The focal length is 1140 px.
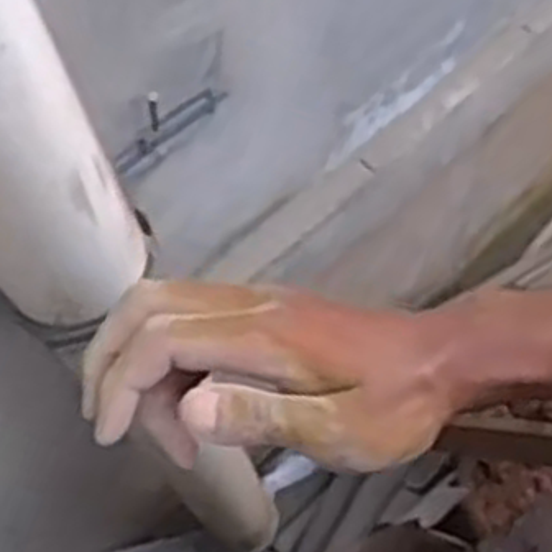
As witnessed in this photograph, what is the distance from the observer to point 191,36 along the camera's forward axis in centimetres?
62.6

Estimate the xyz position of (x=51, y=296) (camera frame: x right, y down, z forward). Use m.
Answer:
(-0.108, 0.009, 0.571)

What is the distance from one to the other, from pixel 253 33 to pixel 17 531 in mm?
543

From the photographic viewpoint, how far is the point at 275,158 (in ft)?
2.71

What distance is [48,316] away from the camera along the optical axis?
0.60 meters

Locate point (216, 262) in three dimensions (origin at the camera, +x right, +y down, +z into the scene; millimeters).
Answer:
(-45, -11, 874)

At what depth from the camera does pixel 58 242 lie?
51.3 centimetres

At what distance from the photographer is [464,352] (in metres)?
0.45

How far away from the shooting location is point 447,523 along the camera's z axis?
1260 mm

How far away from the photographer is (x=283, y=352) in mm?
428

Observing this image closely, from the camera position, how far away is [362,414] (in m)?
0.43

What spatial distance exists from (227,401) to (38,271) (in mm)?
163

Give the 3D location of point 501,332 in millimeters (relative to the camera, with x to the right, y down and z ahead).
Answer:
(91, 23, 458)

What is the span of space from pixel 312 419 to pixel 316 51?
1.272 ft

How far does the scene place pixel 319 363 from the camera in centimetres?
42.9
